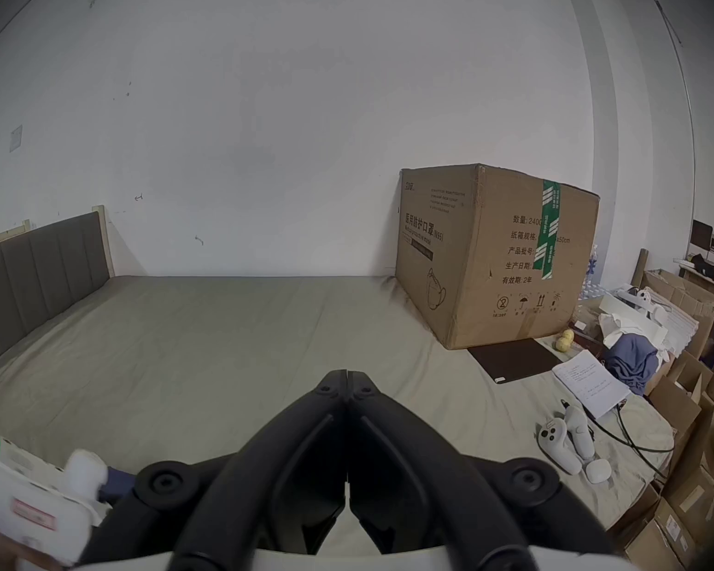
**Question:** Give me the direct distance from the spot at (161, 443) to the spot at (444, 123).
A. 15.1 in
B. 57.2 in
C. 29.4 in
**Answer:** B

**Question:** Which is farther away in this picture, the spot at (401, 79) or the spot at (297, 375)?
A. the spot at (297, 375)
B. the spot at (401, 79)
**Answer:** B

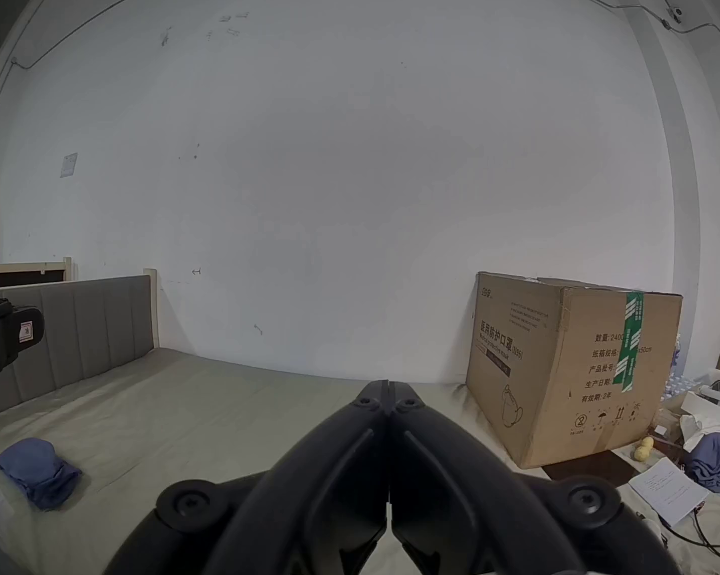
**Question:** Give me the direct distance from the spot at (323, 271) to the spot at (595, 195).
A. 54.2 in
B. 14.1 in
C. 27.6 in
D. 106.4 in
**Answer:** A

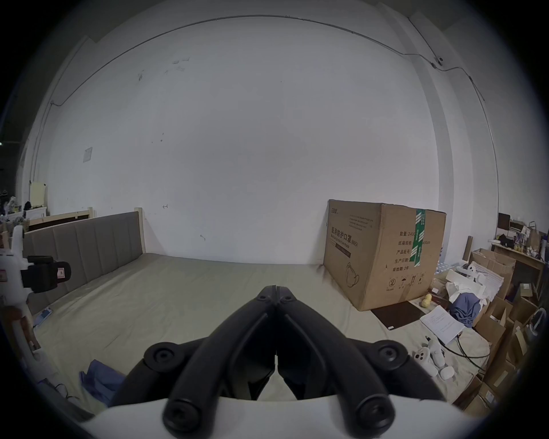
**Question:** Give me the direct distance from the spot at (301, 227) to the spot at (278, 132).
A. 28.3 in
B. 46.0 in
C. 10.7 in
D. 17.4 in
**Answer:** A

